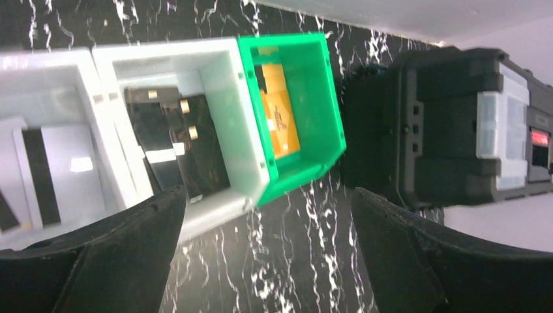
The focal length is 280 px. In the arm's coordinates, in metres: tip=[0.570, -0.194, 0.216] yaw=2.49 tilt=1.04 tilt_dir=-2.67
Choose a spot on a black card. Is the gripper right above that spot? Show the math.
Black card: pixel (175, 137)
Going straight down, the gripper lands at: (167, 177)
Offset right in the picture ≈ 0.008 m
Offset up in the picture ≈ 0.042 m
Picture right, in the arm's axes = (cos(yaw), sin(yaw)) = (cos(2.49), sin(2.49)) = (-0.795, 0.606)
Picture up, in the arm's axes = (-sin(yaw), cos(yaw)) = (-0.606, -0.795)
Move = offset right × picture right + offset up × picture up = 0.008 × (-0.795, 0.606) + 0.042 × (-0.606, -0.795) = (-0.032, -0.029) m
New position = tip + move = (0.570, -0.194) + (-0.032, -0.029) = (0.538, -0.223) m
Length of the move = √((-0.032)² + (-0.029)²) = 0.043 m
Lined up (within 0.02 m)? 0.043 ≥ 0.02, so no
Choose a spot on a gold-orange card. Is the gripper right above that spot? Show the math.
Gold-orange card: pixel (280, 120)
Going straight down, the gripper lands at: (167, 177)
Offset right in the picture ≈ 0.149 m
Offset up in the picture ≈ 0.071 m
Picture right, in the arm's axes = (cos(yaw), sin(yaw)) = (cos(2.49), sin(2.49)) = (-0.795, 0.606)
Picture up, in the arm's axes = (-sin(yaw), cos(yaw)) = (-0.606, -0.795)
Move = offset right × picture right + offset up × picture up = 0.149 × (-0.795, 0.606) + 0.071 × (-0.606, -0.795) = (-0.161, 0.034) m
New position = tip + move = (0.570, -0.194) + (-0.161, 0.034) = (0.409, -0.160) m
Length of the move = √((-0.161)² + 0.034²) = 0.165 m
Lined up (within 0.02 m)? 0.165 ≥ 0.02, so no
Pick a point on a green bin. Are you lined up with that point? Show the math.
Green bin: pixel (323, 98)
Going straight down, the gripper lands at: (167, 177)
Offset right in the picture ≈ 0.170 m
Offset up in the picture ≈ 0.094 m
Picture right, in the arm's axes = (cos(yaw), sin(yaw)) = (cos(2.49), sin(2.49)) = (-0.795, 0.606)
Picture up, in the arm's axes = (-sin(yaw), cos(yaw)) = (-0.606, -0.795)
Move = offset right × picture right + offset up × picture up = 0.170 × (-0.795, 0.606) + 0.094 × (-0.606, -0.795) = (-0.192, 0.028) m
New position = tip + move = (0.570, -0.194) + (-0.192, 0.028) = (0.378, -0.166) m
Length of the move = √((-0.192)² + 0.028²) = 0.194 m
Lined up (within 0.02 m)? 0.194 ≥ 0.02, so no
